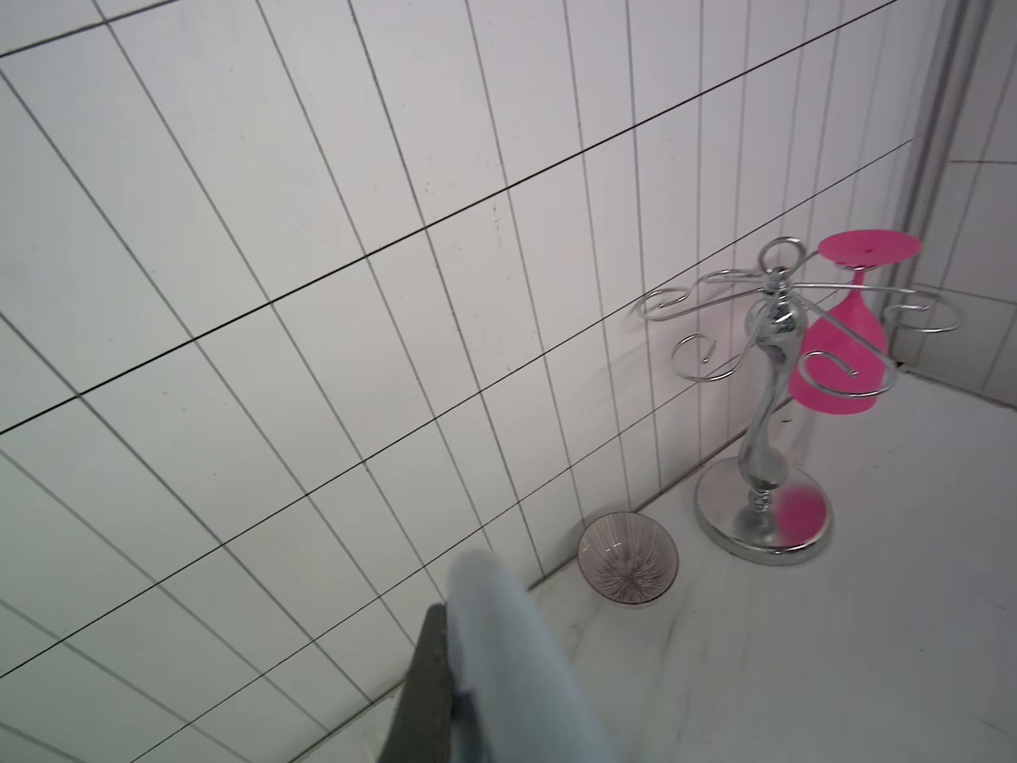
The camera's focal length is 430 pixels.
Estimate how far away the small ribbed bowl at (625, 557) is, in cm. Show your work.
True span ≈ 10.4 cm
Edges: (607, 598), (648, 517)
Span in the image = √((648 - 607)² + (598 - 517)²) = 91 px
Depth = focal length × true span / span in the image = 430 × 10.4 / 91 = 49.1 cm
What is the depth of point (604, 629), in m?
0.497
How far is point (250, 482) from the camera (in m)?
0.362
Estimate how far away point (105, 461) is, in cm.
30.8
